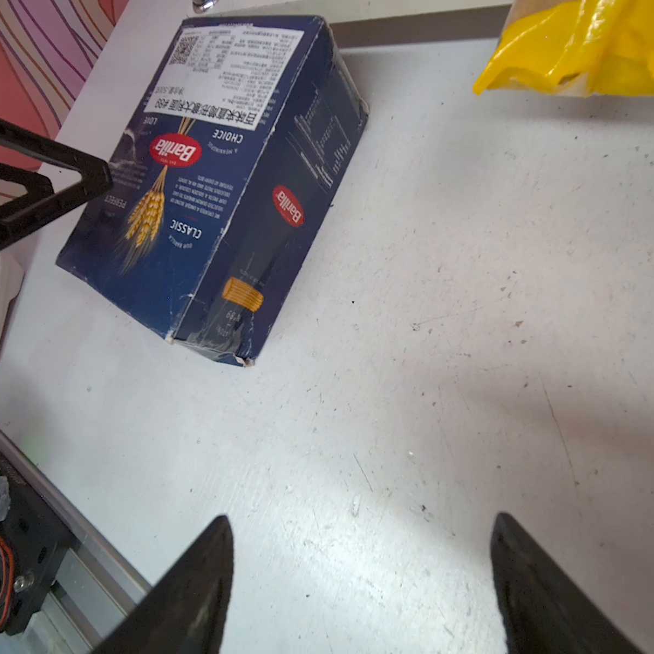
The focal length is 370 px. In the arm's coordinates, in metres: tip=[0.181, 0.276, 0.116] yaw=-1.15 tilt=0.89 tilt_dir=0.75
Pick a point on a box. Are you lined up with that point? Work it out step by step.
Box: at (216, 187)
Going straight down, the gripper lands at: (438, 507)
Error right in the image ≈ -0.103 m
Error up in the image ≈ 0.158 m
Image right, in the arm's axes = (cos(yaw), sin(yaw)) = (cos(-1.15), sin(-1.15)) = (0.408, -0.913)
Image up, in the arm's axes = (-sin(yaw), cos(yaw)) = (0.913, 0.408)
Move = error right × image right + error up × image up = -0.103 × (0.408, -0.913) + 0.158 × (0.913, 0.408) = (0.102, 0.159) m
Target = tip + move = (0.181, 0.276) + (0.102, 0.159) = (0.283, 0.435) m
Length of the move = √(0.102² + 0.159²) = 0.189 m
Lined up (within 0.02 m)? 0.189 ≥ 0.02, so no
